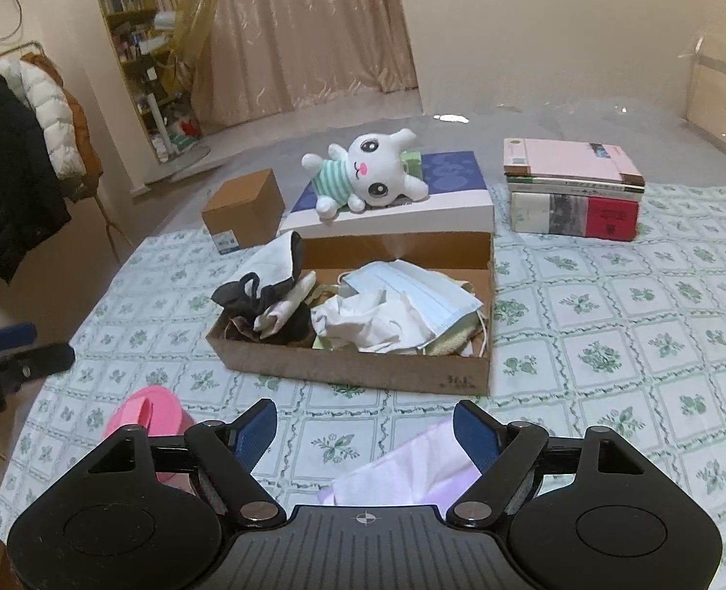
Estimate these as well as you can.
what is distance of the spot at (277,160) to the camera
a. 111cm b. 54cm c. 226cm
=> a
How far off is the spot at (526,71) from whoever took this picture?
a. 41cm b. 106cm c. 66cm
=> b
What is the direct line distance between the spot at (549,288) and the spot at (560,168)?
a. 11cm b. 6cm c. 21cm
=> c
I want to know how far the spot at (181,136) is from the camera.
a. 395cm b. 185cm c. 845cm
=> b
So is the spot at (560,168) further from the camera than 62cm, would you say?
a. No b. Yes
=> a
